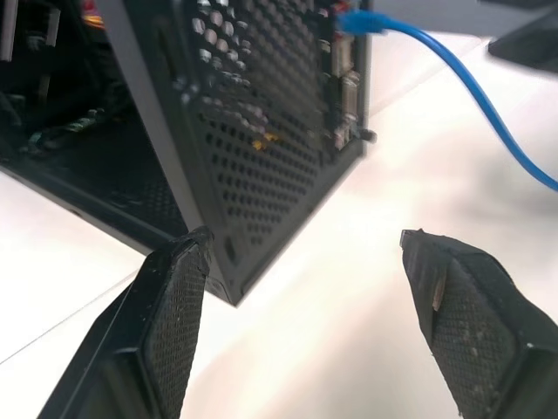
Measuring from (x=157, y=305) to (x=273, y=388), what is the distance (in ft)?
0.41

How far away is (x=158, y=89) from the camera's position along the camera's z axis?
12.5 cm

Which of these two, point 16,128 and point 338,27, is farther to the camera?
point 16,128

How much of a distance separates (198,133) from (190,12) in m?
0.05

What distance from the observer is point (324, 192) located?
10.91 inches

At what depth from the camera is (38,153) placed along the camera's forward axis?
39.1cm

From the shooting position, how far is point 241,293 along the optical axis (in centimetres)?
21.7

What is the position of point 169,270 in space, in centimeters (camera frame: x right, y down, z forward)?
(-2.3, 1.3, 7.3)

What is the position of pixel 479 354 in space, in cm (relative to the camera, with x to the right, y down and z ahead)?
(3.8, 2.7, 6.4)

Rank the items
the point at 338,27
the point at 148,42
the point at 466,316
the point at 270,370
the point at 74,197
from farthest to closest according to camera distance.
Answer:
1. the point at 74,197
2. the point at 338,27
3. the point at 270,370
4. the point at 148,42
5. the point at 466,316

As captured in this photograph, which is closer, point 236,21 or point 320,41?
point 236,21

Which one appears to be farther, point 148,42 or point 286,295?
point 286,295

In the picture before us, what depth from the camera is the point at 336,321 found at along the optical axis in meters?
0.19

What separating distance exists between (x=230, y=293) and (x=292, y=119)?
0.11m

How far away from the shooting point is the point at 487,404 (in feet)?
0.20

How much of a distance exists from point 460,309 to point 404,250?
0.109 feet

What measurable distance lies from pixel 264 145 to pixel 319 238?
0.09 metres

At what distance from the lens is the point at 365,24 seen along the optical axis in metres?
0.21

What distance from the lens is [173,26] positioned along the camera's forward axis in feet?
0.40

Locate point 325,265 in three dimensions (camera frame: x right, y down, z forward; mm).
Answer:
(31, 37, 230)

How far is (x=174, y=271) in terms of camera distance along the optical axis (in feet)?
0.24

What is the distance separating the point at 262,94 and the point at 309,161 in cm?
7.4

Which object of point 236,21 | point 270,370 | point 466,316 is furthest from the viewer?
point 270,370
